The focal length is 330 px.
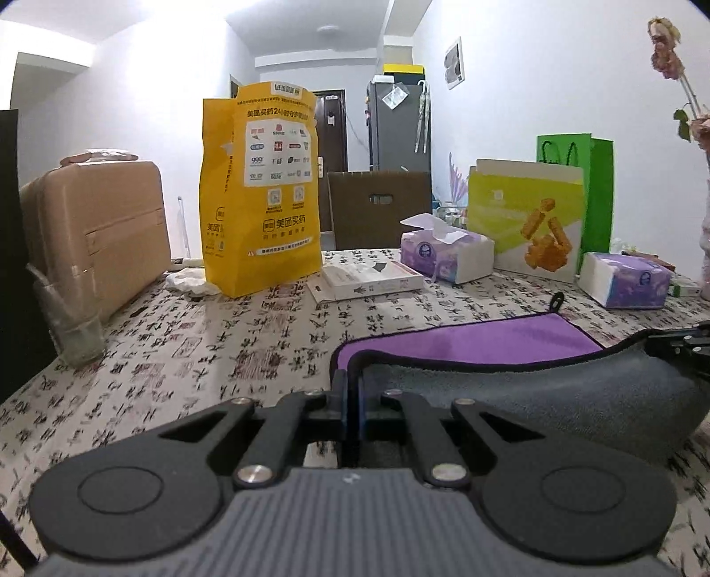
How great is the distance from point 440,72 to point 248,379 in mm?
2801

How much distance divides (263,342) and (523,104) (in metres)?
1.526

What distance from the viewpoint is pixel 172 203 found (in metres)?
2.416

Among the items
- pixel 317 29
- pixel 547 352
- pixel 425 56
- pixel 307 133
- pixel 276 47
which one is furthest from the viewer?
pixel 276 47

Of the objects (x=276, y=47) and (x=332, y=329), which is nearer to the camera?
(x=332, y=329)

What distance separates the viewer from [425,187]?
3.914 feet

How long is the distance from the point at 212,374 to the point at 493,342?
27.3 centimetres

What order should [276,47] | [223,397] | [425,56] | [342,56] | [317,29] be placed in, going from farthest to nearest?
1. [342,56]
2. [276,47]
3. [317,29]
4. [425,56]
5. [223,397]

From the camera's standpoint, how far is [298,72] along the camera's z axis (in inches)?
151.58

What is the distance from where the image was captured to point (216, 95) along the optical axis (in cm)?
247.7

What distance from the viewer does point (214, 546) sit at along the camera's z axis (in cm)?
3.7

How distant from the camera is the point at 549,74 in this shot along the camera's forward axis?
0.930 metres

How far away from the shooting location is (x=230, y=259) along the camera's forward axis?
17.55 inches

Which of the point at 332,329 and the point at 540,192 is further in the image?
the point at 540,192

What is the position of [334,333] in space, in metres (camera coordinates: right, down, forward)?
(-0.020, 0.040, 0.355)

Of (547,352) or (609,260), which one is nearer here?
(547,352)

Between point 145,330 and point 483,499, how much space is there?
42.9 centimetres

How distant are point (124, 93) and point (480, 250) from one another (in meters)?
3.214

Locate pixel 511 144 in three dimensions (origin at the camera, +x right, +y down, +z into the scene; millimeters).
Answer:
(779, -741, 1374)

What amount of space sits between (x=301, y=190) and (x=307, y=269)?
0.130 m

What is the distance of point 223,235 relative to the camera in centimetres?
44.9

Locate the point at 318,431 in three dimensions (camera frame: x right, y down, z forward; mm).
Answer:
(-10, 40, 92)

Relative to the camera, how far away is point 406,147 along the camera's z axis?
283.4cm
